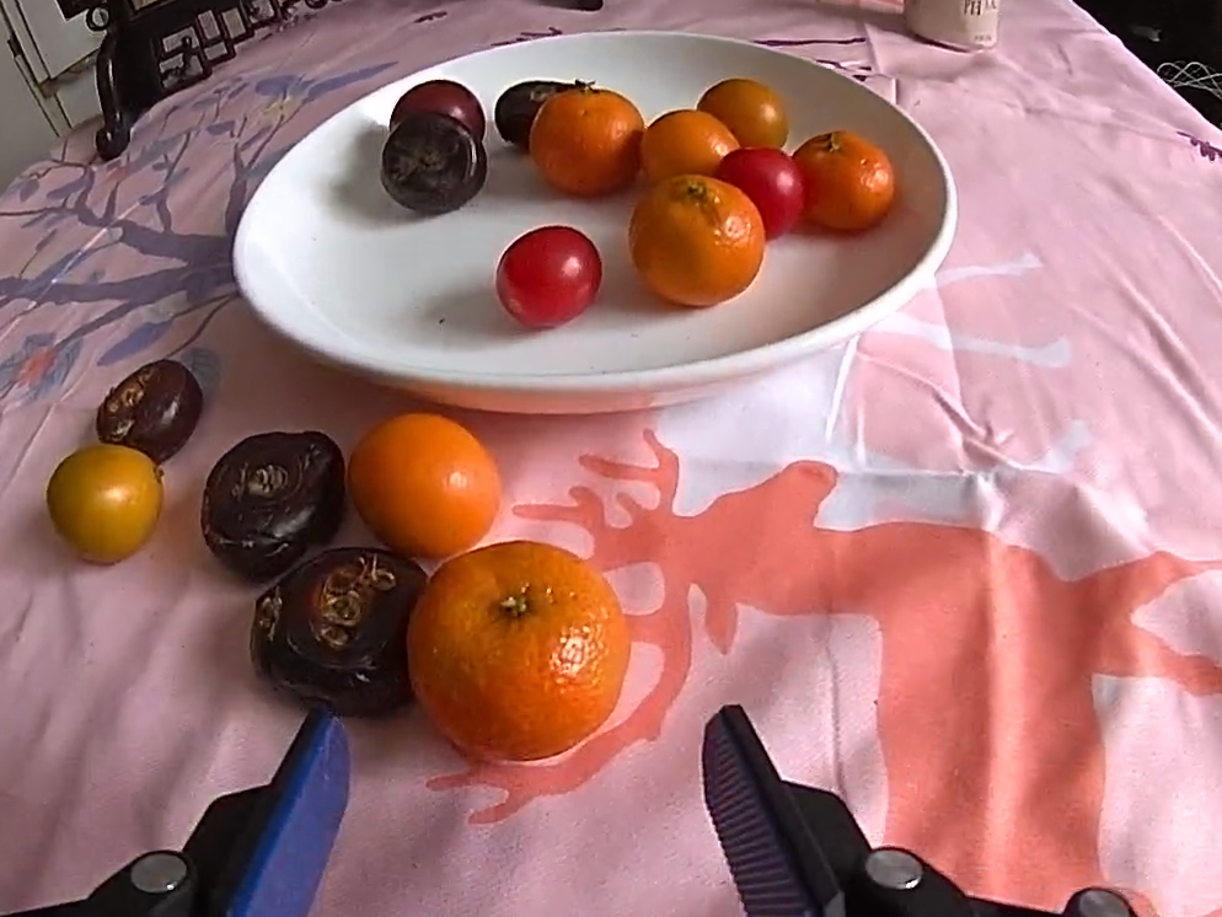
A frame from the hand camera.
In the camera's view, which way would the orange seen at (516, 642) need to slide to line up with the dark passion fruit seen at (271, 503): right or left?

left

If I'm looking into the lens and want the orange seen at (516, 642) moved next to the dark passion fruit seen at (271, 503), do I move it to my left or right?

right

